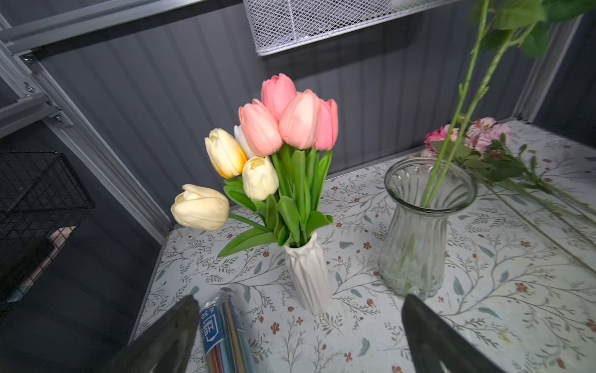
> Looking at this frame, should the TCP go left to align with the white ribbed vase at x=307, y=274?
no
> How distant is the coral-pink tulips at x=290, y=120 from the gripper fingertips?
12.5 centimetres
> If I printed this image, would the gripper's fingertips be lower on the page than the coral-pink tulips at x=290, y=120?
yes
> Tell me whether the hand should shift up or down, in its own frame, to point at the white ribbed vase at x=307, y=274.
down
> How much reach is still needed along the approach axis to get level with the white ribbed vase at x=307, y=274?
14.1 centimetres
